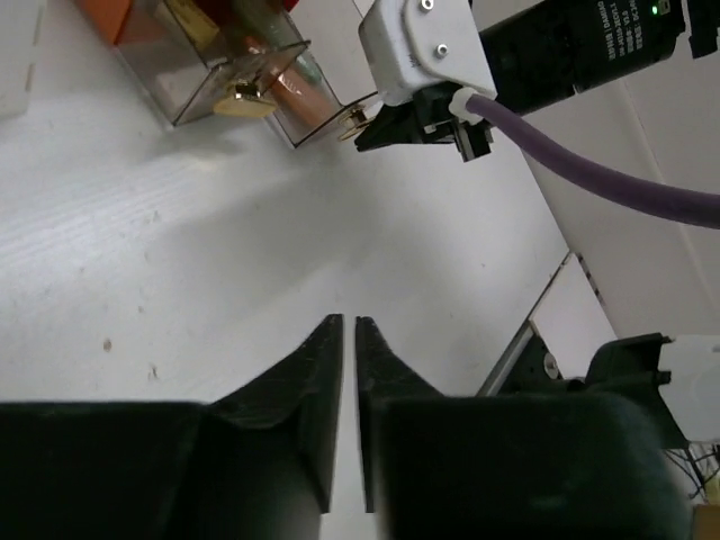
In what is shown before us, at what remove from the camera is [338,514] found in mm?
93

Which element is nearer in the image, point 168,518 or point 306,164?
point 168,518

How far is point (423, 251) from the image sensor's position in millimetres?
412

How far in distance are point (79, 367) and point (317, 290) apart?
15.4 cm

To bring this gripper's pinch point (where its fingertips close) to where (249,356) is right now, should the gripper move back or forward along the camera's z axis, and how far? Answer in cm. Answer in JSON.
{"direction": "forward", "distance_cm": 12.2}

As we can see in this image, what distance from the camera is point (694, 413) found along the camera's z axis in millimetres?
302

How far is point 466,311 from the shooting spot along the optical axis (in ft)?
1.415

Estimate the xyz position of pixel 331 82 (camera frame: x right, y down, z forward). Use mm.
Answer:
(-28, -170, 386)

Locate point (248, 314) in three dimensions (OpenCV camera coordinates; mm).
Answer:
(-73, 24, 278)

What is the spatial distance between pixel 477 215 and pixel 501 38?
265 mm

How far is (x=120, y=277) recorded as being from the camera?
234 mm

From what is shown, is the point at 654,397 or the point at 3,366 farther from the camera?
the point at 654,397

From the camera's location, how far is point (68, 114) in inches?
9.35

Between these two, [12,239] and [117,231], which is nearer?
[12,239]

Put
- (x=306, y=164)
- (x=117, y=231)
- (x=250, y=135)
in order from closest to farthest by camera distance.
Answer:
(x=117, y=231) → (x=250, y=135) → (x=306, y=164)

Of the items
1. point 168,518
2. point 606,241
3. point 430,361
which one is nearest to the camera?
point 168,518

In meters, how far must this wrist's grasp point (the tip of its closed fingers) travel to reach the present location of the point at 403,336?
0.221

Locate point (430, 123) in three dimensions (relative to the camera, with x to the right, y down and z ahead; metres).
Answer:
(0.037, -0.084, 0.240)

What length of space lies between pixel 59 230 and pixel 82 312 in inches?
1.72

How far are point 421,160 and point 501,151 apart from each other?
17.8cm

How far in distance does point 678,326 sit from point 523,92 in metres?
0.538

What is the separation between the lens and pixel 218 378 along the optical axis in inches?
10.05

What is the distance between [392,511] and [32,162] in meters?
0.265

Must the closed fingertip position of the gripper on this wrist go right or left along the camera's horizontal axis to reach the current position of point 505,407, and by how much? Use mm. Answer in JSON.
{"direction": "right", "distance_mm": 17}

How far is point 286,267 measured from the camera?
306 mm

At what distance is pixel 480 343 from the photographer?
1.422 ft

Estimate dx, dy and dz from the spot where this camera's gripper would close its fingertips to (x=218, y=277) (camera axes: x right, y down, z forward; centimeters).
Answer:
(-8.3, -1.6, 12.2)
